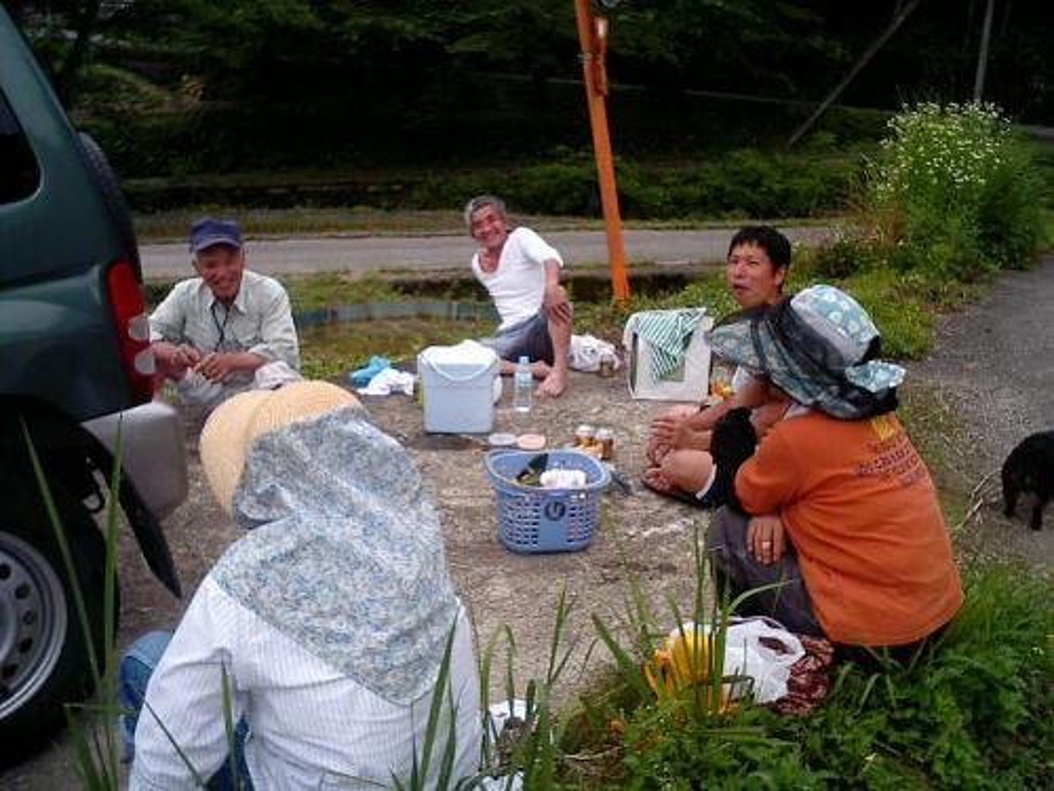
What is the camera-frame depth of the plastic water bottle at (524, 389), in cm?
579.3
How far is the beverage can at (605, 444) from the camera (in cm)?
500.4
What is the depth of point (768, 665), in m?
2.893
